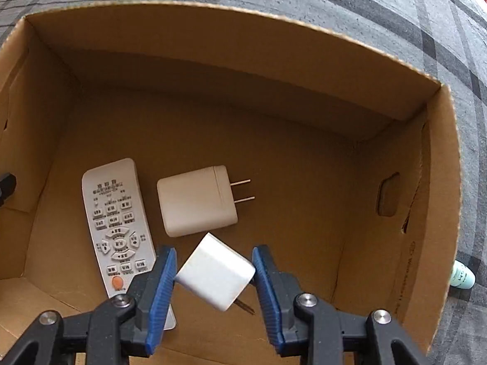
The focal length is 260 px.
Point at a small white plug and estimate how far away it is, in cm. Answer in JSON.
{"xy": [215, 277], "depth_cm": 10.6}
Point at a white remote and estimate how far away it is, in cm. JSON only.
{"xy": [120, 223], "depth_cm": 17.7}
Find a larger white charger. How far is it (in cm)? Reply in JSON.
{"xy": [195, 199], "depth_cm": 17.3}
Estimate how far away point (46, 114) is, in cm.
18.9
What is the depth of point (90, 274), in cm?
19.3
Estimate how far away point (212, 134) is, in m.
0.21
